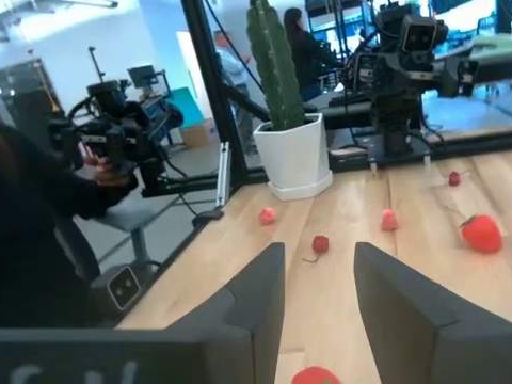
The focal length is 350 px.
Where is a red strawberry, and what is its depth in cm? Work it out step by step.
Pixel: (480, 230)
Endpoints: (472, 216), (490, 252)
Size in pixels = √((490 - 472)² + (252 - 216)²) = 40 px
Physical size ≈ 4.4 cm
Distance = focal length · physical size / size in pixels = 350 · 4.4 / 40 = 38.5 cm
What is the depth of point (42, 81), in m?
4.280
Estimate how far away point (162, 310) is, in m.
0.429
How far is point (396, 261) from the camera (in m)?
0.090
